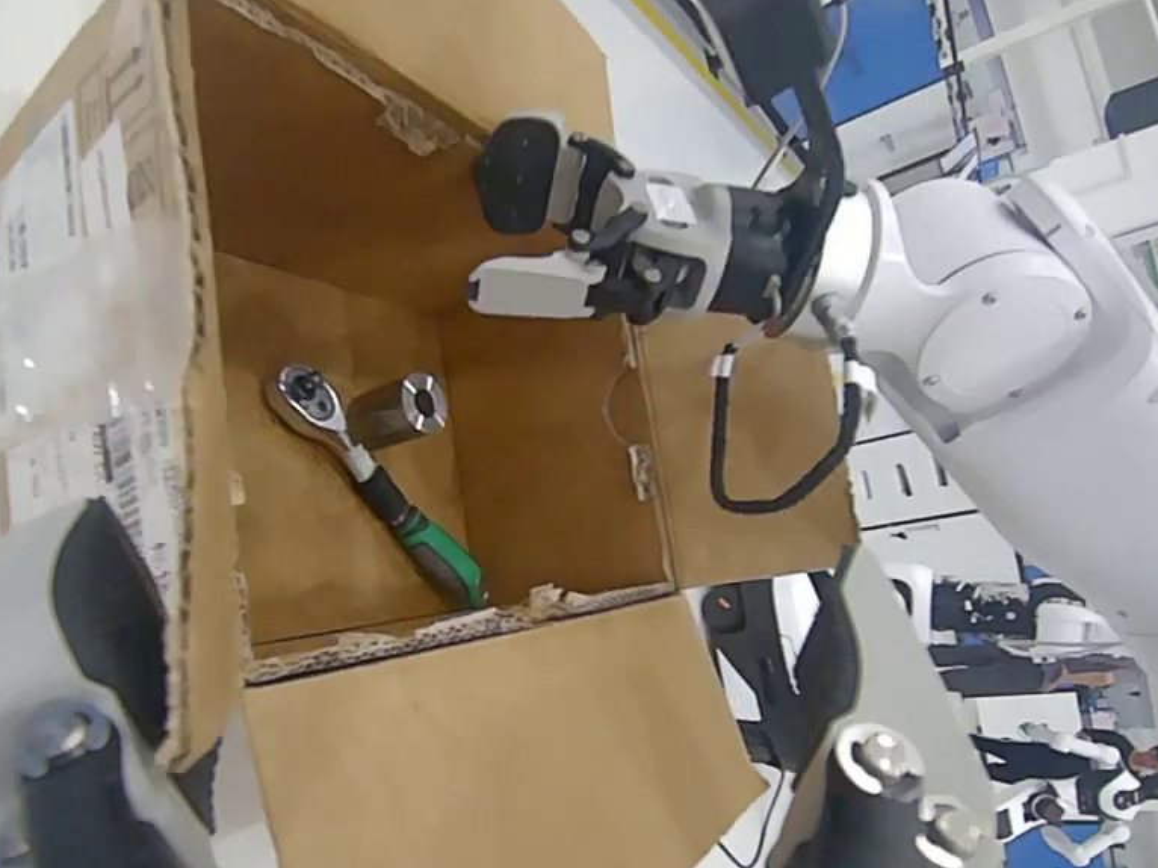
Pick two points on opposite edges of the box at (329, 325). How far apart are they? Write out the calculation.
Real span ≈ 40.9 cm
Opposite edges: (109, 0), (693, 862)
Apparent span = √((693 - 109)² + (862 - 0)²) = 1041 px
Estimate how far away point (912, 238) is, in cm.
31.9
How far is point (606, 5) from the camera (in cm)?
261.0
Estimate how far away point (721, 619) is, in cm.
228.6
